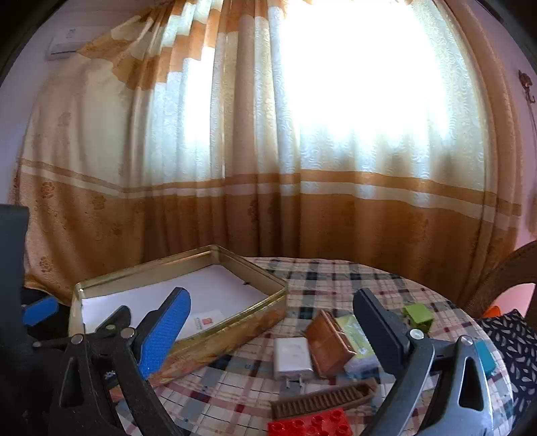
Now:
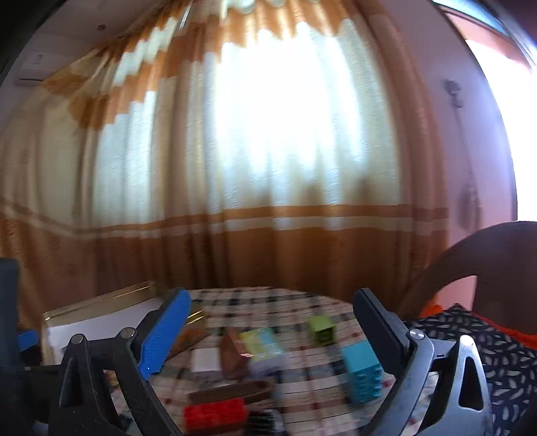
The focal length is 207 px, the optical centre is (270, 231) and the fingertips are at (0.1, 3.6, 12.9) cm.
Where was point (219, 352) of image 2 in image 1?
[307, 343]
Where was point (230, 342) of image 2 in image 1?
[328, 332]
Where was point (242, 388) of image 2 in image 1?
[342, 394]
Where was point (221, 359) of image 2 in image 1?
[310, 352]
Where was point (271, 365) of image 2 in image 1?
[371, 362]
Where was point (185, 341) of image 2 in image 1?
[261, 325]
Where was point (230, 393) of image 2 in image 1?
[326, 402]
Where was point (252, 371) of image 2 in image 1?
[349, 369]
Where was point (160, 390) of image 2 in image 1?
[228, 391]
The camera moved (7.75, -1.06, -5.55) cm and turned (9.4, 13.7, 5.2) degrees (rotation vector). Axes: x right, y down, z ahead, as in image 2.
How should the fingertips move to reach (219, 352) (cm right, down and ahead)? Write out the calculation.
Match in image 1: (307, 343)
Lens distortion: too large to triangulate
Depth ≈ 24.1 cm
Right of the camera ≈ -7.0 cm
Down from the camera ≈ 16.6 cm
From the fingertips = (right, down, depth) − fingertips = (-7.0, 16.6, 24.1) − (0.1, 3.6, 12.9) = (-7.1, 13.0, 11.2) cm
Is that point where the fingertips would close? no
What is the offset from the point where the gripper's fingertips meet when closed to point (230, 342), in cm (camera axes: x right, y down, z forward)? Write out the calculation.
Match in image 1: (328, 332)
Lens distortion: too large to triangulate
Depth ≈ 24.0 cm
Right of the camera ≈ -5.3 cm
Down from the camera ≈ 14.7 cm
From the fingertips = (right, down, depth) − fingertips = (-5.3, 14.7, 24.0) − (0.1, 3.6, 12.9) = (-5.4, 11.1, 11.1) cm
Is that point where the fingertips would close? no
